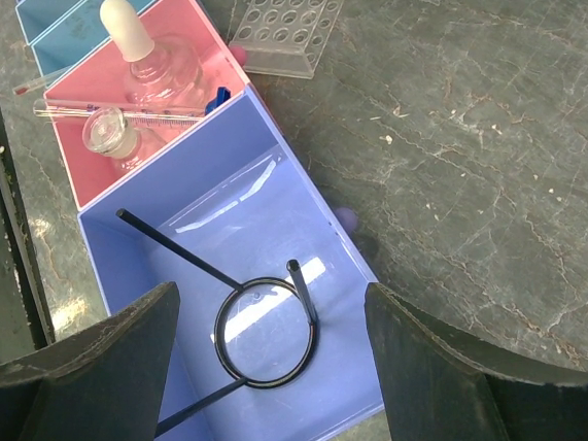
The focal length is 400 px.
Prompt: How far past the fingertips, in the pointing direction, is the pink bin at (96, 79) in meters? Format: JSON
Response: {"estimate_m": 0.287}

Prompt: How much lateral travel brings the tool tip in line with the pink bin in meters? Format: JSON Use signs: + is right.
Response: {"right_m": -0.170}

